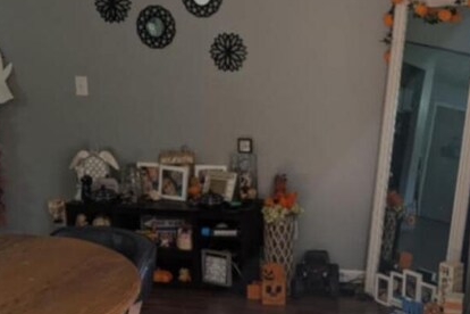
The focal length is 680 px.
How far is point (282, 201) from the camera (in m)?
4.121
